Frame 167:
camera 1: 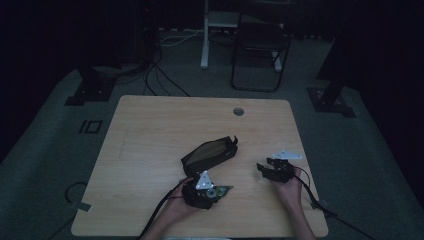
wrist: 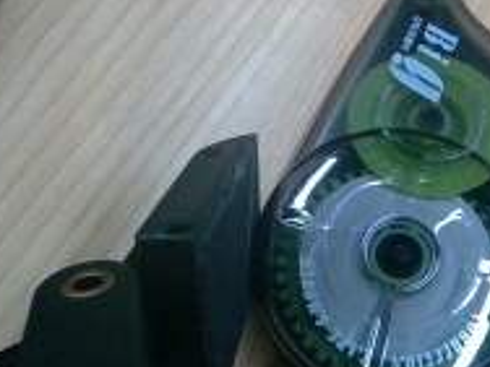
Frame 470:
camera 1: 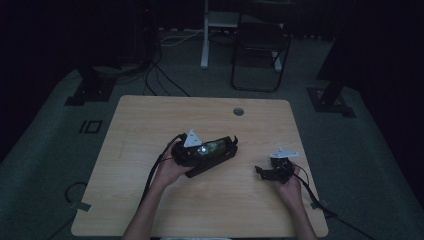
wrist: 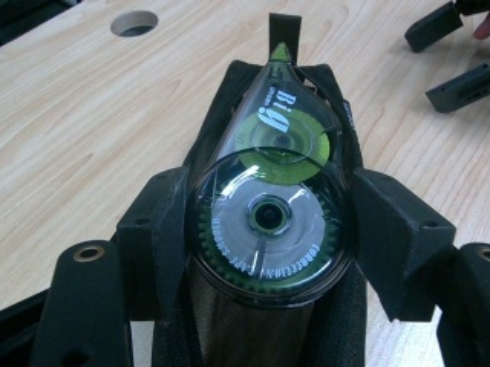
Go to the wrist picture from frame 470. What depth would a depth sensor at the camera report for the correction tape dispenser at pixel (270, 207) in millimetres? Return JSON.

{"value_mm": 93}

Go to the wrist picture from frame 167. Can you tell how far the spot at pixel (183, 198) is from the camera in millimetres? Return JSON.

{"value_mm": 79}

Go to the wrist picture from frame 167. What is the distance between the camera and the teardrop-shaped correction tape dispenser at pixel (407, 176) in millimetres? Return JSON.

{"value_mm": 85}

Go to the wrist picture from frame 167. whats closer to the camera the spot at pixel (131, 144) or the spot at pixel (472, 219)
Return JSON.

{"value": "spot at pixel (472, 219)"}

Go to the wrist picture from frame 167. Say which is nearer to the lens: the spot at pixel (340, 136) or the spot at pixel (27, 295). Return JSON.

{"value": "spot at pixel (340, 136)"}

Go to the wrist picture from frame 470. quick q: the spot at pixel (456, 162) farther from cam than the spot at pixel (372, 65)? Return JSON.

{"value": false}

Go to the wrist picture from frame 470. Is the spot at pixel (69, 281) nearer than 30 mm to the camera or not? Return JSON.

{"value": false}

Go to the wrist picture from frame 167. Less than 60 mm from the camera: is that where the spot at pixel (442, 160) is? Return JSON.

{"value": false}

